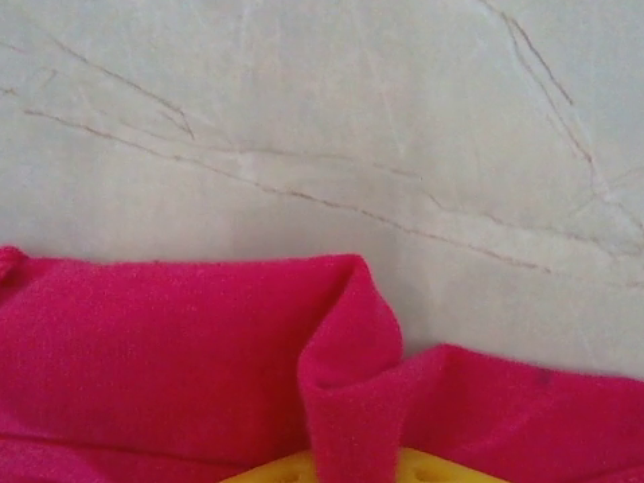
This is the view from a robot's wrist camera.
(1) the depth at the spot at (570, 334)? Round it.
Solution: Depth: 9 cm.
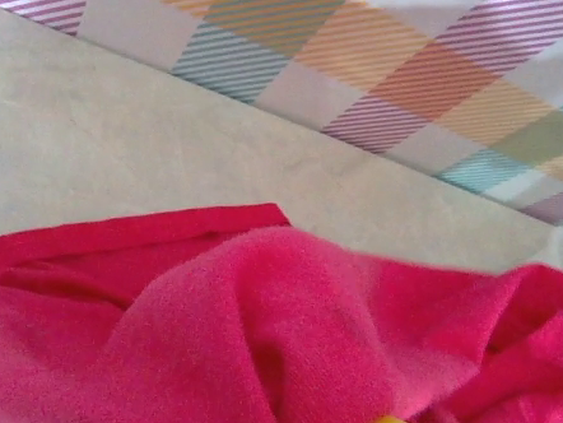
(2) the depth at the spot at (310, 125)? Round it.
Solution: Depth: 55 cm.
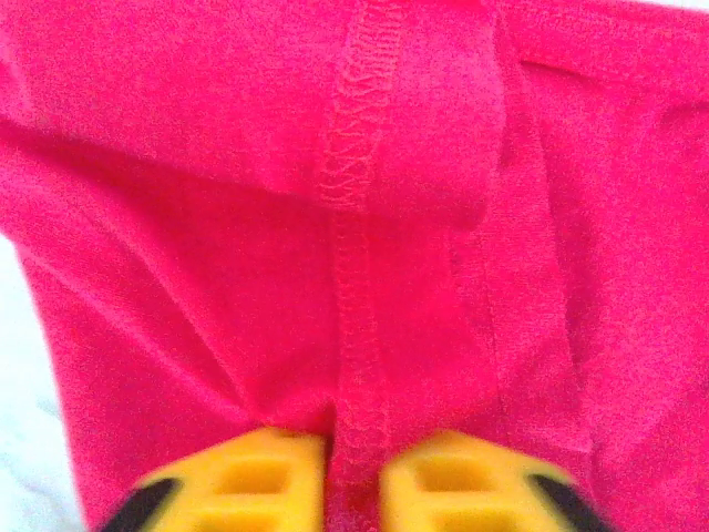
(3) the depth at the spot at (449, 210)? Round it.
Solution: Depth: 9 cm.
